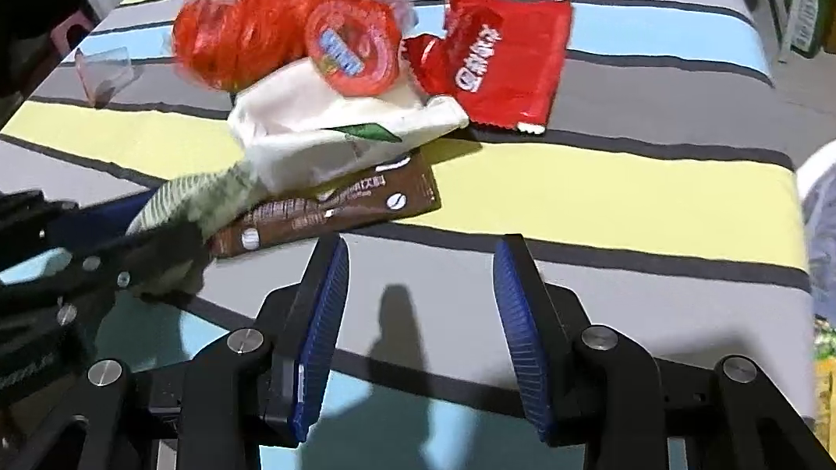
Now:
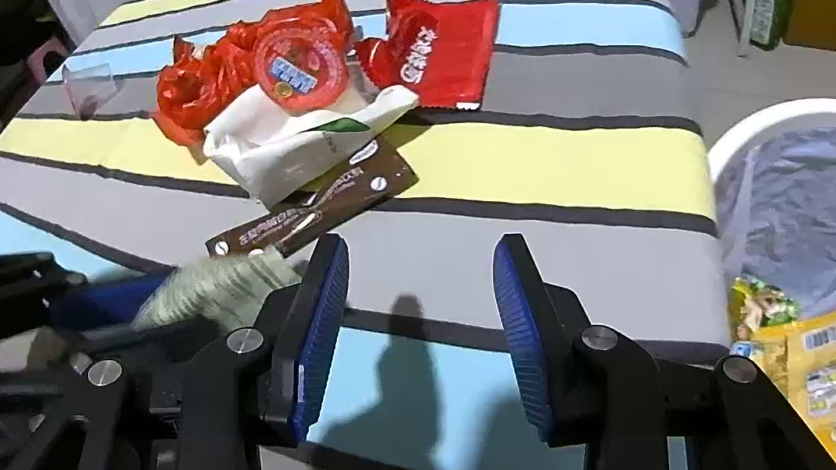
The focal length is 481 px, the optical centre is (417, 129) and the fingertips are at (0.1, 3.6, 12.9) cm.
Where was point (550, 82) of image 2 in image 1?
[635, 100]
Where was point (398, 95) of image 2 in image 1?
[445, 110]
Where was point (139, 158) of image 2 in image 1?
[155, 158]
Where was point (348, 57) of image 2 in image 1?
[399, 51]
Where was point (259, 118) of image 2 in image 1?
[296, 96]
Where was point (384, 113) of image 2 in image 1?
[422, 128]
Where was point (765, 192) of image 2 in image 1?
[827, 222]
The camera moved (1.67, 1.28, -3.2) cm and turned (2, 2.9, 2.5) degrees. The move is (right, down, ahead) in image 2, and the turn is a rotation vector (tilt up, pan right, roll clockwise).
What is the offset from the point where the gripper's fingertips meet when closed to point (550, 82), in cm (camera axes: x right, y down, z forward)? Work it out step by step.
Match in image 1: (635, 100)
Lens distortion: too large to triangulate
Depth by eye: about 22.5 cm
Right of the camera: about 6.5 cm
Down from the camera: about -2.3 cm
From the fingertips = (right, down, depth) - fingertips = (6.5, -2.3, 22.5) - (0.1, 3.6, 12.9) = (6.4, -5.9, 9.6) cm
Is that point where the fingertips would close? no
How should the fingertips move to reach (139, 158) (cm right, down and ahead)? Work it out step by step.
Match in image 1: (155, 158)
Lens distortion: large, but it has little effect on this depth
Without the rotation = (155, 158) rotated by (-2, -2.9, -2.5) degrees = (124, 188)
Parallax in y = 188 - 158 = 30 px
Pixels from centre = 188 - 129 = 59 px
Depth = (focal length * move down - pixels from centre * move ahead) / parallax = (481 * 1.28 - 59 * (-3.2)) / 30 = (615.68 - (-188.8)) / 30 = 804.48 / 30 = 26.8 cm
Right of the camera: about -17.6 cm
Down from the camera: about 1.9 cm
From the fingertips = (right, down, depth) - fingertips = (-17.6, 1.9, 26.8) - (0.1, 3.6, 12.9) = (-17.7, -1.7, 13.9) cm
Is that point where the fingertips would close? no
